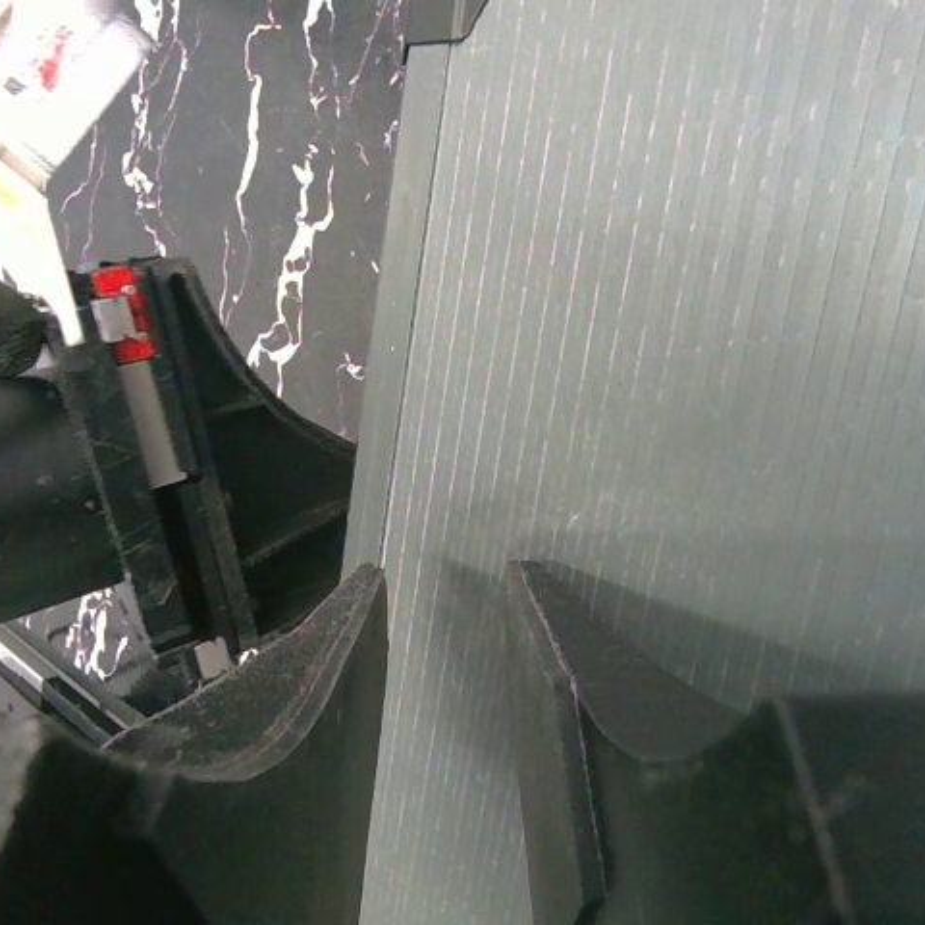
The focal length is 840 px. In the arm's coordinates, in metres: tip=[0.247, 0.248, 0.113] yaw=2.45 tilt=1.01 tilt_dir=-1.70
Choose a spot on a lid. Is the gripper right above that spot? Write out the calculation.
Lid: at (835, 290)
Spot straight below the gripper: (488, 567)
Error right in the picture ≈ 0.062 m
Error up in the picture ≈ 0.046 m
Picture right, in the arm's axes = (cos(yaw), sin(yaw)) = (cos(2.45), sin(2.45)) = (-0.770, 0.638)
Picture up, in the arm's axes = (-sin(yaw), cos(yaw)) = (-0.638, -0.770)
Move = error right × picture right + error up × picture up = 0.062 × (-0.770, 0.638) + 0.046 × (-0.638, -0.770) = (-0.077, 0.004) m
Goal = tip + move = (0.247, 0.248) + (-0.077, 0.004) = (0.170, 0.252) m
Distance to move = √((-0.077)² + 0.004²) = 0.077 m
Lined up (within 0.02 m)? 0.077 ≥ 0.02, so no
